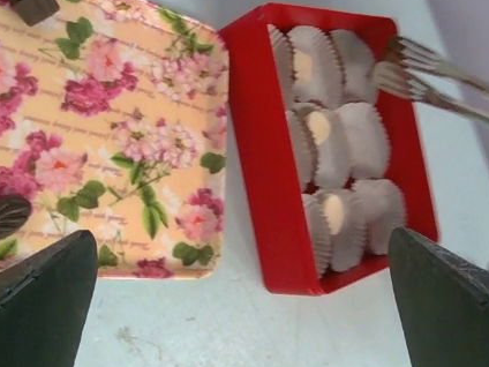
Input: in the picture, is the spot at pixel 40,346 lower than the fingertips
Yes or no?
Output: Yes
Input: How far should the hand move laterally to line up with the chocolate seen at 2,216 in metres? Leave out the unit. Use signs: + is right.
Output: -0.147
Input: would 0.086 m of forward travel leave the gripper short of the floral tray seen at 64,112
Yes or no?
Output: Yes
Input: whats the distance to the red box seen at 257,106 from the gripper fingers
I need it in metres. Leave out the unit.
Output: 0.284
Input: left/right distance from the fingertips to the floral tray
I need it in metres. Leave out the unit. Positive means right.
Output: -0.127
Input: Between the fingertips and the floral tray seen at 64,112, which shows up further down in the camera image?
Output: The fingertips
